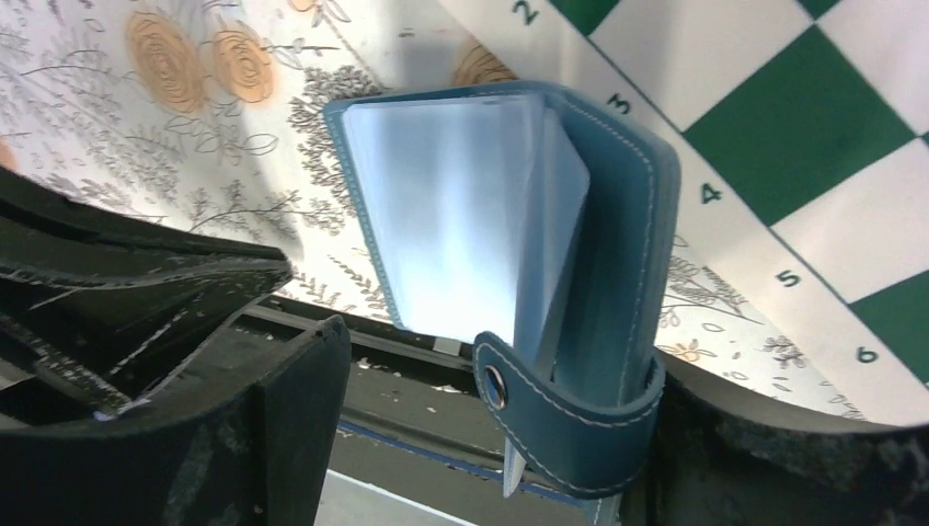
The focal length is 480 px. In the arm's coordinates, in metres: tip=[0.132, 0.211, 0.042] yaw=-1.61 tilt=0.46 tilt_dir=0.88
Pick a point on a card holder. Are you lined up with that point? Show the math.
Card holder: at (514, 185)
Spot straight below the gripper: (494, 280)
Gap right in the image ≈ 0.007 m
Gap up in the image ≈ 0.038 m
Image right, in the arm's axes = (cos(yaw), sin(yaw)) = (cos(-1.61), sin(-1.61)) = (-0.039, -0.999)
Image up, in the arm's axes = (-sin(yaw), cos(yaw)) = (0.999, -0.039)
Move = gap right · image right + gap up · image up = 0.007 · (-0.039, -0.999) + 0.038 · (0.999, -0.039) = (0.038, -0.008) m
Target = tip + move = (0.132, 0.211) + (0.038, -0.008) = (0.170, 0.203) m
Distance to move = √(0.038² + (-0.008)²) = 0.039 m
Lined up (within 0.02 m)? 0.039 ≥ 0.02, so no
